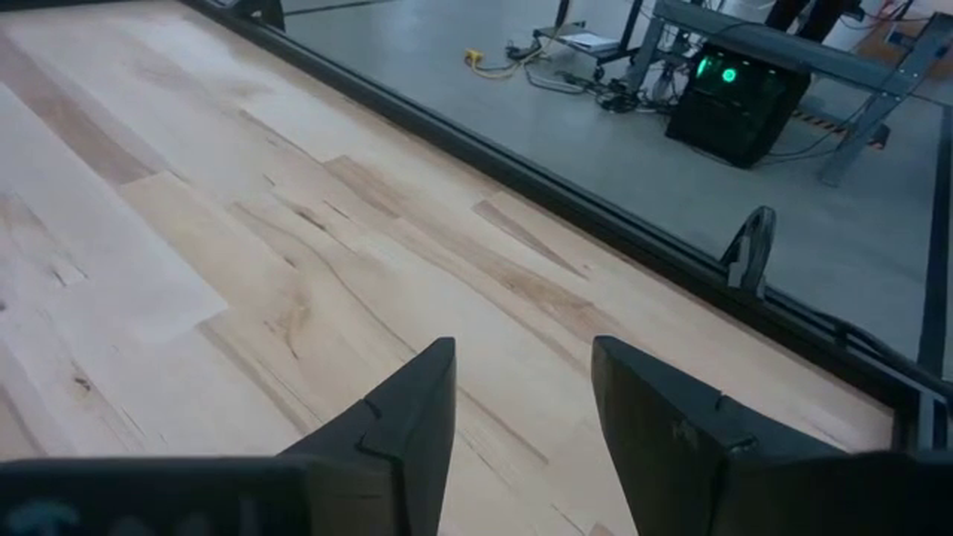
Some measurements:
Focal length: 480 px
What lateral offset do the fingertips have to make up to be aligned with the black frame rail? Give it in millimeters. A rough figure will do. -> right by 218 millimeters
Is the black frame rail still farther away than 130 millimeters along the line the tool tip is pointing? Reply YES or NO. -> YES
